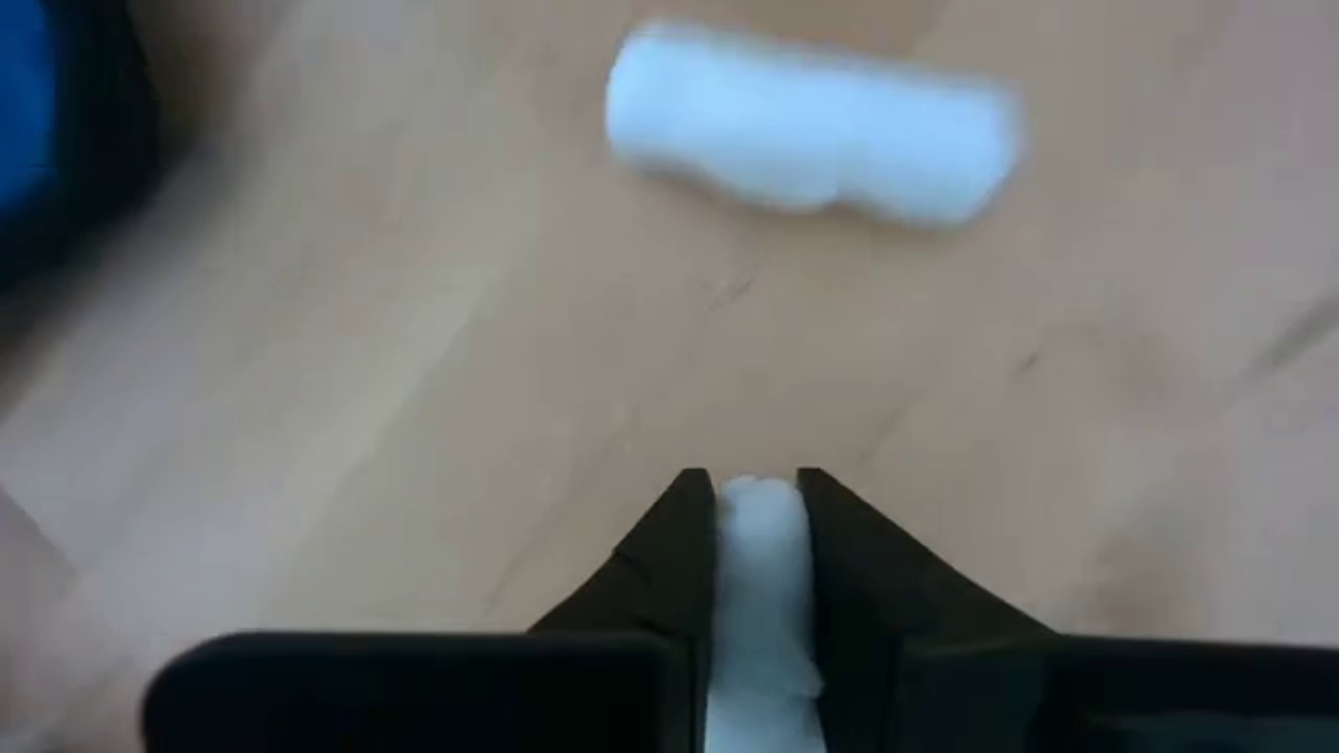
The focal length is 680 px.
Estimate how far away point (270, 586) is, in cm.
16.7
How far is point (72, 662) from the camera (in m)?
0.174
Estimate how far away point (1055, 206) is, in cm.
14.3
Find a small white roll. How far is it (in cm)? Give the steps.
Pixel: (806, 126)
Endpoints: (606, 93), (1012, 167)
Size in the image = sqrt((1012 - 606)^2 + (167 - 93)^2) = 413 px
True size: about 8.4 cm
Distance = focal length * true size / size in the image = 680 * 8.4 / 413 = 13.8 cm
